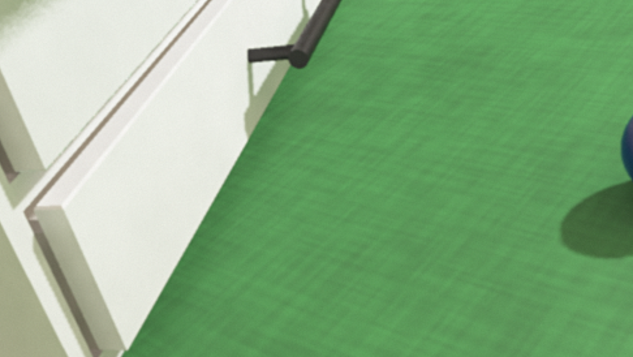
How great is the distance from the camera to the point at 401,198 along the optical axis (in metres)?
0.38

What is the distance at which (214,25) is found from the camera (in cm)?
39.6

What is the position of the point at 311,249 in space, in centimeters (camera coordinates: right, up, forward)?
(-0.2, -3.1, 36.0)

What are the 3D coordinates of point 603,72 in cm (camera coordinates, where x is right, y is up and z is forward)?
(15.1, 5.6, 43.9)

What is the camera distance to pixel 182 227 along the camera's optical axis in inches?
14.02

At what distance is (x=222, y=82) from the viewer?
0.40m

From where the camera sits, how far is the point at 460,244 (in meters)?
0.34

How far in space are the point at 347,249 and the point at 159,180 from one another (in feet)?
0.28

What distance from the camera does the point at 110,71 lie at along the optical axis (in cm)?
30.6

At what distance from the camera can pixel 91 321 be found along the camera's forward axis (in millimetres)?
303

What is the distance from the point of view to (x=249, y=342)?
1.042ft

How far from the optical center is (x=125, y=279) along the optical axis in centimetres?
30.9

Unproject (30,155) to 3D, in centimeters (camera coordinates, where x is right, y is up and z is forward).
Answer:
(-9.2, 0.7, 26.4)
